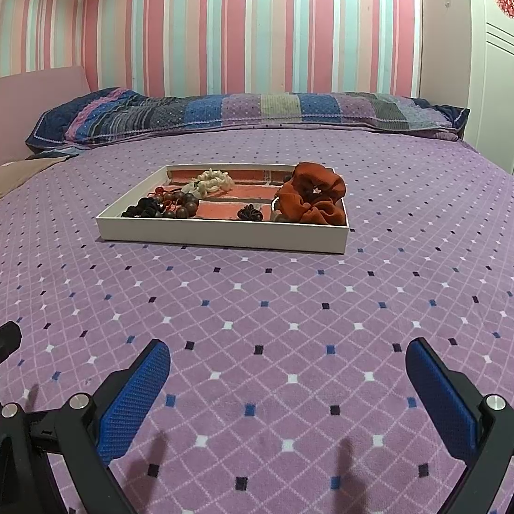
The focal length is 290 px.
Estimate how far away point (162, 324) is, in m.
0.218
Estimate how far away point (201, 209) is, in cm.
41.0
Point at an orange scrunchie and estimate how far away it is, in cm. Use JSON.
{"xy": [301, 205], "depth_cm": 31.5}
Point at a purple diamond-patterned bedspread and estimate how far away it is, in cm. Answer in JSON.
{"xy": [286, 444], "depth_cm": 14.2}
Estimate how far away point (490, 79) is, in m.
0.896
